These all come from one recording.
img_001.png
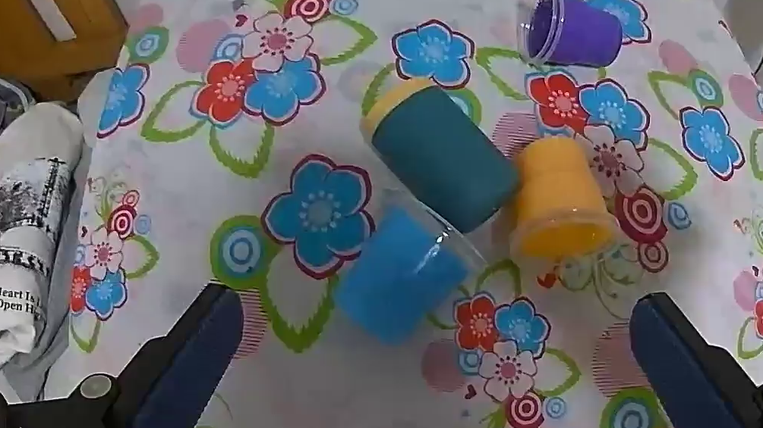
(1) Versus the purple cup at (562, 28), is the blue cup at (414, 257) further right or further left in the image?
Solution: left
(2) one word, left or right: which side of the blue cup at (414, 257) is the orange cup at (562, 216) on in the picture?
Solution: right
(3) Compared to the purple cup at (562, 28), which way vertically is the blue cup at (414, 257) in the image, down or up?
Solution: down
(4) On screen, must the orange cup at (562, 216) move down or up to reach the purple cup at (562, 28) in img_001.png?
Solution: up
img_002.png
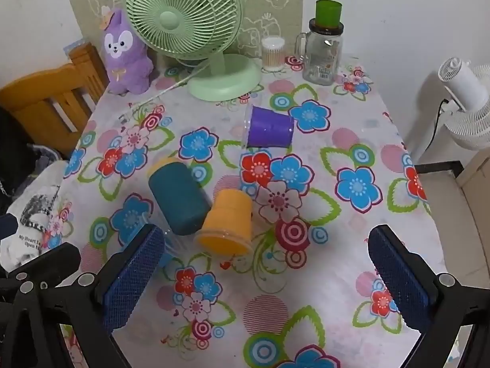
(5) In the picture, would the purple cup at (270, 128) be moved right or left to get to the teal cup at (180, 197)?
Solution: left
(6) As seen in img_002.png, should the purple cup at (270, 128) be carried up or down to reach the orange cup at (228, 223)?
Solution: down
